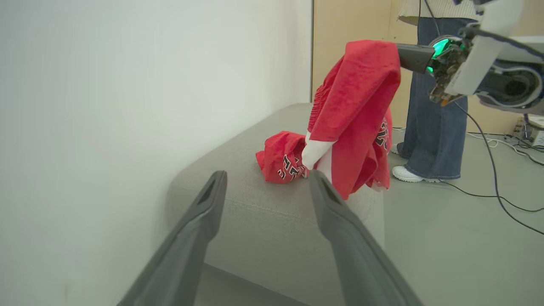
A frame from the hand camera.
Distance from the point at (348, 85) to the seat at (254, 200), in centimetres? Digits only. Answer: 32.0
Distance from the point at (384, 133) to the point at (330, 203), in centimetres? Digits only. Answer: 25.6
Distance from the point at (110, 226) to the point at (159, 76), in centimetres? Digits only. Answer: 41.0
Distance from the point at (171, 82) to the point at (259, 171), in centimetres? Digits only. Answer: 36.9
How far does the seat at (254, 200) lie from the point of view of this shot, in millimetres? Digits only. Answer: 460
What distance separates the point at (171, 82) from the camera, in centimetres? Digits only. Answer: 60.0
